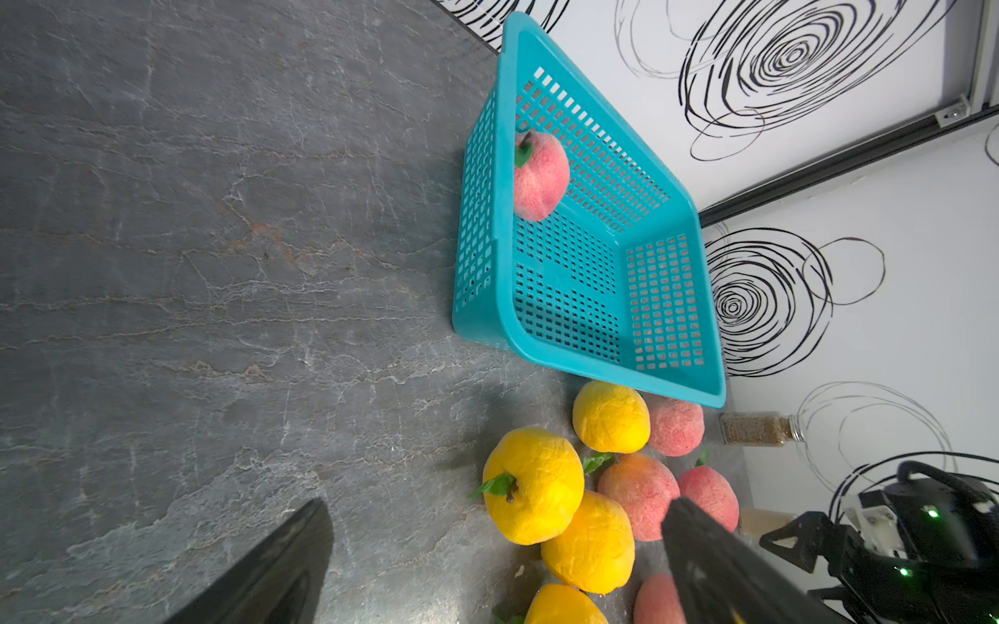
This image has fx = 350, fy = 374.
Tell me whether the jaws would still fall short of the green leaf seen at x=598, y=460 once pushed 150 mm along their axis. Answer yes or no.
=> Yes
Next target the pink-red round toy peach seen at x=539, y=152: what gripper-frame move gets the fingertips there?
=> Right 39 mm, then up 68 mm, then forward 280 mm
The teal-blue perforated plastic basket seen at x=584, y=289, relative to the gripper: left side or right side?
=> Right
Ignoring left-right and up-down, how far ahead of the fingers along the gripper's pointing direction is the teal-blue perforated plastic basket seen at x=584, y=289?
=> 342 mm
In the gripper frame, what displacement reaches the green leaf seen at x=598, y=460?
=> Right 105 mm, then down 198 mm, then forward 194 mm
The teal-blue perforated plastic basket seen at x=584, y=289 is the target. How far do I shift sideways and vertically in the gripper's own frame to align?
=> Right 111 mm, then down 83 mm
